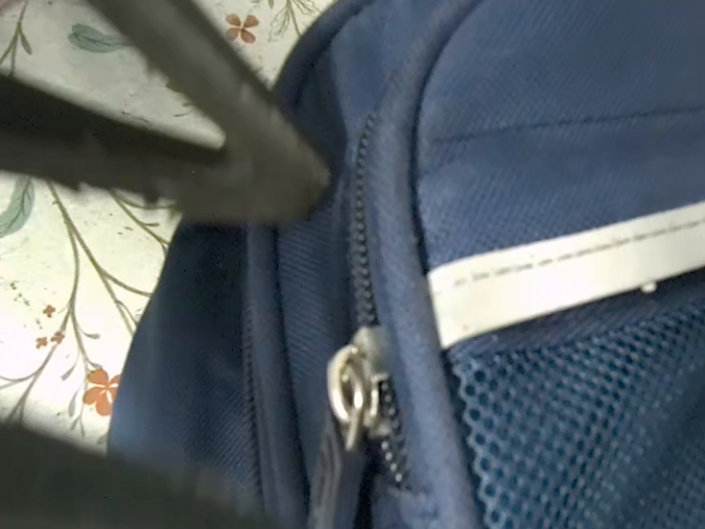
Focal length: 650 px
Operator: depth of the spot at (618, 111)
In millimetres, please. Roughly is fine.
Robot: 103 mm.
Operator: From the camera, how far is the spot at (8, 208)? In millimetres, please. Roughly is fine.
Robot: 268 mm.
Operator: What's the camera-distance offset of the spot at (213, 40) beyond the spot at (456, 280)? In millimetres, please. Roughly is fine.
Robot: 21 mm.
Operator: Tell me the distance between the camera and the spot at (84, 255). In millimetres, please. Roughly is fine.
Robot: 261 mm.
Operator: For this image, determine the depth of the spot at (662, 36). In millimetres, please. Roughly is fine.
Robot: 114 mm.
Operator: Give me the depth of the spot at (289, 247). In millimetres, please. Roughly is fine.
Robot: 125 mm.
